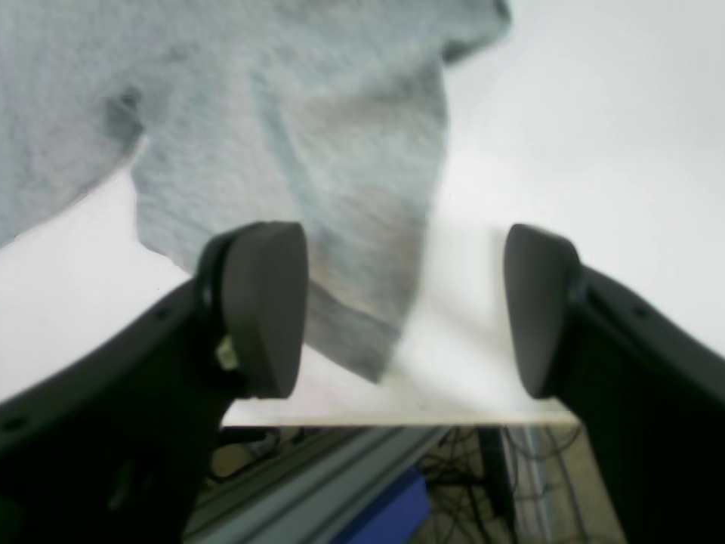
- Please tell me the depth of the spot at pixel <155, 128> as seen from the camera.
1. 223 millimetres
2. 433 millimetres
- 1. 223 millimetres
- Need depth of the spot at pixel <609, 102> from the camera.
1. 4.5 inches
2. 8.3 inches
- 1. 4.5 inches
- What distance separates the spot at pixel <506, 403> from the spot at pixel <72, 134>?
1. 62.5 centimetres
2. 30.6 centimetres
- 2. 30.6 centimetres
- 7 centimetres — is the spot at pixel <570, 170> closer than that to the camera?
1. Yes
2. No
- 2. No
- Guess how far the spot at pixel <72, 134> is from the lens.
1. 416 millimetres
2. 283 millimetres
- 2. 283 millimetres
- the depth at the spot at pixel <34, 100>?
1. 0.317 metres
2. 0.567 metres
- 1. 0.317 metres
